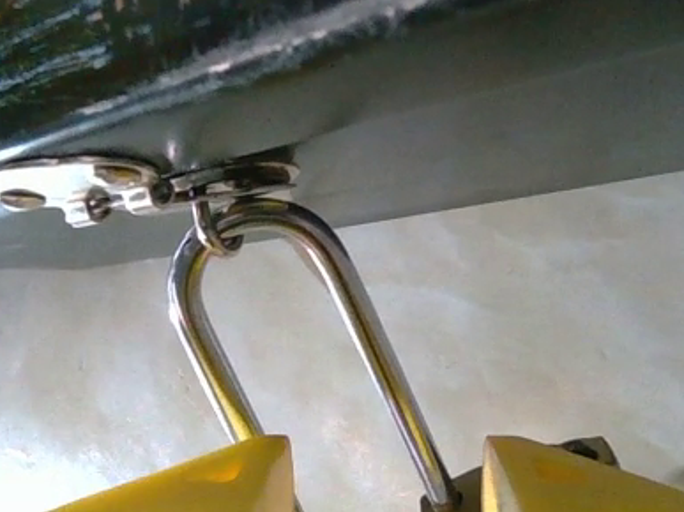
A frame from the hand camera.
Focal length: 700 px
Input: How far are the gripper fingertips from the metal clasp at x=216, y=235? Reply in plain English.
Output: The straight-line distance between the gripper tips and the metal clasp at x=216, y=235 is 39mm.
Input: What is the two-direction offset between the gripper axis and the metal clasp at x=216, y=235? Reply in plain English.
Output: The in-plane displacement from the gripper axis to the metal clasp at x=216, y=235 amounts to 23mm to the left and 28mm up.
